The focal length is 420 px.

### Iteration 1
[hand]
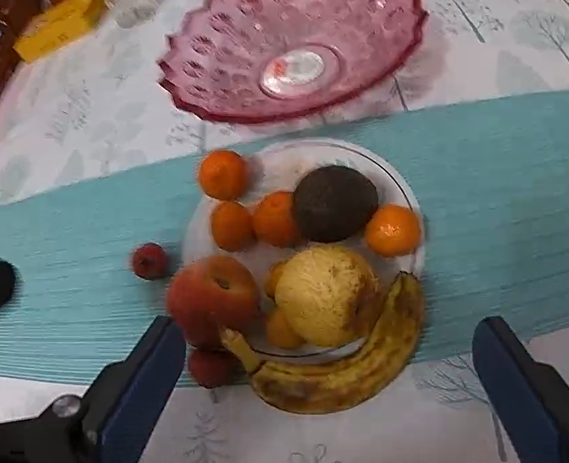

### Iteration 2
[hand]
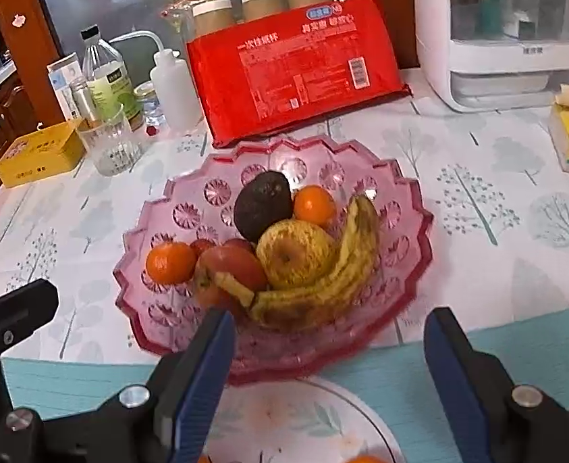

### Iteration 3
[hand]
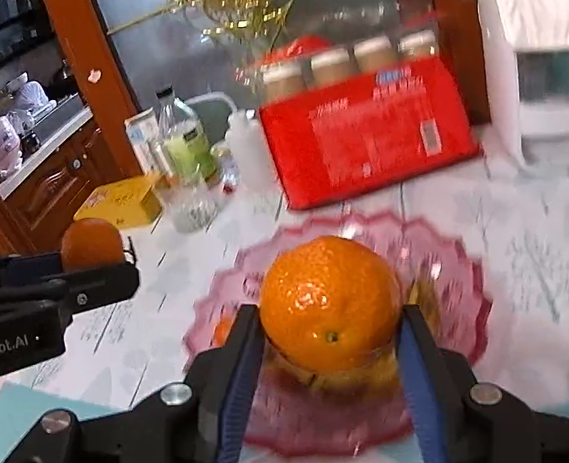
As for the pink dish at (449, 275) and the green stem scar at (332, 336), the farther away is the pink dish.
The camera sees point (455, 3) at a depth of 53.1 cm.
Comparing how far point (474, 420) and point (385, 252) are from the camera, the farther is point (385, 252).
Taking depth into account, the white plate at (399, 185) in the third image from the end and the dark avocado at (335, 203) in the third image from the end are 9.1 cm apart.
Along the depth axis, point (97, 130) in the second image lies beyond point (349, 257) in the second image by 21.3 cm.
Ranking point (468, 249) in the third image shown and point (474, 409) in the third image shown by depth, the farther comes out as point (468, 249) in the third image shown.
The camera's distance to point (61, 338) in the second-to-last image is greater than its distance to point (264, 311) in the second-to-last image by 7.9 cm.
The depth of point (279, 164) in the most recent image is 56.3 cm.
